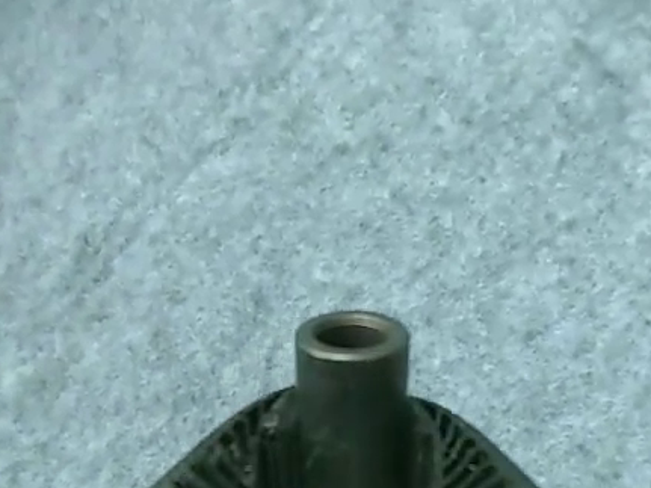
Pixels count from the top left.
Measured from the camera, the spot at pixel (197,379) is 18 centimeters away.
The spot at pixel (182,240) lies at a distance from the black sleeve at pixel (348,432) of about 10 centimeters.
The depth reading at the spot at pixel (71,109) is 20 centimeters.
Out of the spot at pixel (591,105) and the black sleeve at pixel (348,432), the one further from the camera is the spot at pixel (591,105).
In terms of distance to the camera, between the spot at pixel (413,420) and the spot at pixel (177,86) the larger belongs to the spot at pixel (177,86).
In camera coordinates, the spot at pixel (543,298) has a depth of 16 centimeters.
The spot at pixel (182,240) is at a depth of 19 centimeters.
